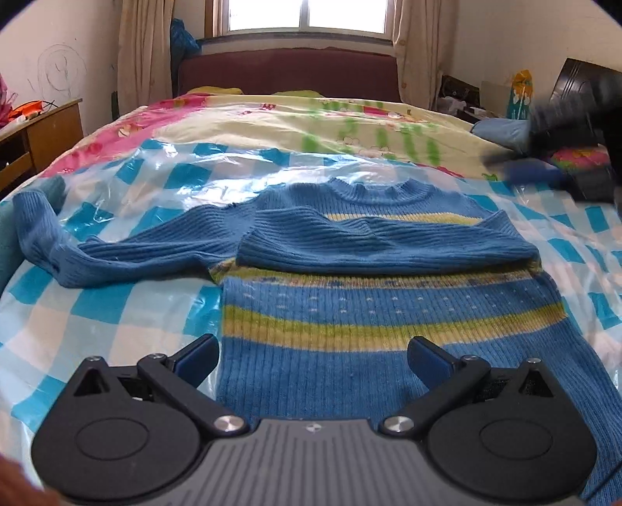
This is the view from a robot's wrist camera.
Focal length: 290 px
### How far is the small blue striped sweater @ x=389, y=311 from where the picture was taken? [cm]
Roughly 20.6 centimetres.

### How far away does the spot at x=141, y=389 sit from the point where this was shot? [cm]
Roughly 8.0 centimetres.

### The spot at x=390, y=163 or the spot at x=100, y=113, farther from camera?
The spot at x=100, y=113.

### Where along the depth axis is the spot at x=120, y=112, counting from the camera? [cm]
Roughly 153.7 centimetres.

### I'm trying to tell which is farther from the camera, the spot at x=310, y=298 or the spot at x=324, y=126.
The spot at x=324, y=126.

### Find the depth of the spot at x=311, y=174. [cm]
Roughly 40.8 centimetres.

